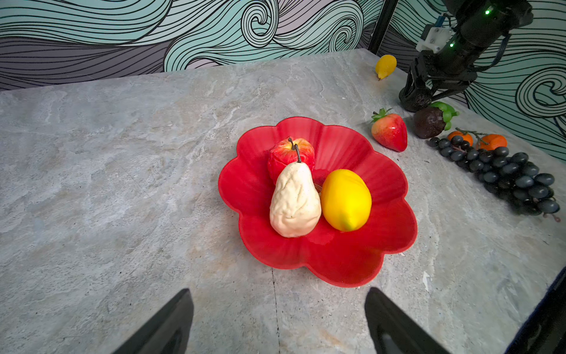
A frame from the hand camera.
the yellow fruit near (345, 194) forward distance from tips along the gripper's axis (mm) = 144
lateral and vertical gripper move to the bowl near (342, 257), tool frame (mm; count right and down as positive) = (+77, +89)
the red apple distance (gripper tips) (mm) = 190
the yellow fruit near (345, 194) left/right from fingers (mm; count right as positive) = +82
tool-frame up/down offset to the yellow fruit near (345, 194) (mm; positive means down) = +32
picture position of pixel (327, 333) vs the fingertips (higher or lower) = lower
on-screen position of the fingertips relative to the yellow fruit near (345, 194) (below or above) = below
